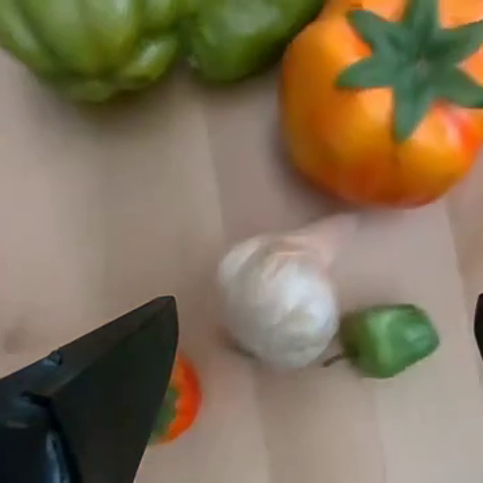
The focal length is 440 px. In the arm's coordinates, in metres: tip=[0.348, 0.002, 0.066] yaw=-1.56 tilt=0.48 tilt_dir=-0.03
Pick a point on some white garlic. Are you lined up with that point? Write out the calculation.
White garlic: at (275, 302)
Where the gripper would land: (317, 313)
Error right in the image ≈ -0.013 m
Error up in the image ≈ 0.003 m
Image right, in the arm's axes = (cos(yaw), sin(yaw)) = (cos(-1.56), sin(-1.56)) = (0.011, -1.000)
Image up, in the arm's axes = (-sin(yaw), cos(yaw)) = (1.000, 0.011)
Move = error right · image right + error up · image up = -0.013 · (0.011, -1.000) + 0.003 · (1.000, 0.011) = (0.003, 0.013) m
Target = tip + move = (0.348, 0.002) + (0.003, 0.013) = (0.351, 0.015) m
Distance to move = √(0.003² + 0.013²) = 0.013 m
Lined up (within 0.02 m)? 0.013 < 0.02, so yes
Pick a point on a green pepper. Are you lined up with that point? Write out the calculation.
Green pepper: at (145, 42)
Where the gripper would land: (317, 313)
Error right in the image ≈ -0.057 m
Error up in the image ≈ 0.090 m
Image right, in the arm's axes = (cos(yaw), sin(yaw)) = (cos(-1.56), sin(-1.56)) = (0.011, -1.000)
Image up, in the arm's axes = (-sin(yaw), cos(yaw)) = (1.000, 0.011)
Move = error right · image right + error up · image up = -0.057 · (0.011, -1.000) + 0.090 · (1.000, 0.011) = (0.089, 0.058) m
Target = tip + move = (0.348, 0.002) + (0.089, 0.058) = (0.437, 0.060) m
Distance to move = √(0.089² + 0.058²) = 0.106 m
Lined up (within 0.02 m)? 0.106 ≥ 0.02, so no
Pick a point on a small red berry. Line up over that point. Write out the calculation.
Small red berry: at (180, 395)
Where the gripper would land: (317, 313)
Error right in the image ≈ -0.046 m
Error up in the image ≈ -0.029 m
Image right, in the arm's axes = (cos(yaw), sin(yaw)) = (cos(-1.56), sin(-1.56)) = (0.011, -1.000)
Image up, in the arm's axes = (-sin(yaw), cos(yaw)) = (1.000, 0.011)
Move = error right · image right + error up · image up = -0.046 · (0.011, -1.000) + (-0.029) · (1.000, 0.011) = (-0.030, 0.046) m
Target = tip + move = (0.348, 0.002) + (-0.030, 0.046) = (0.318, 0.048) m
Distance to move = √((-0.030)² + 0.046²) = 0.055 m
Lined up before moving (within 0.02 m)? 0.055 ≥ 0.02, so no
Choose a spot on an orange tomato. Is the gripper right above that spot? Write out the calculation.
Orange tomato: at (400, 99)
Where the gripper would land: (317, 313)
Error right in the image ≈ 0.023 m
Error up in the image ≈ 0.062 m
Image right, in the arm's axes = (cos(yaw), sin(yaw)) = (cos(-1.56), sin(-1.56)) = (0.011, -1.000)
Image up, in the arm's axes = (-sin(yaw), cos(yaw)) = (1.000, 0.011)
Move = error right · image right + error up · image up = 0.023 · (0.011, -1.000) + 0.062 · (1.000, 0.011) = (0.062, -0.022) m
Target = tip + move = (0.348, 0.002) + (0.062, -0.022) = (0.410, -0.020) m
Distance to move = √(0.062² + (-0.022)²) = 0.066 m
Lined up (within 0.02 m)? 0.066 ≥ 0.02, so no
